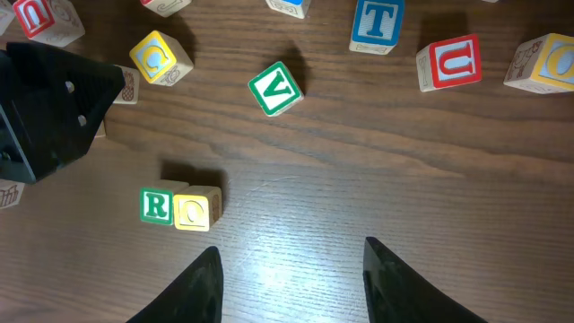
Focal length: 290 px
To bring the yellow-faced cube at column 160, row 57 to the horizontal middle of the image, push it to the right.
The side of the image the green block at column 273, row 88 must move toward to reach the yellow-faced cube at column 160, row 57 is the left.
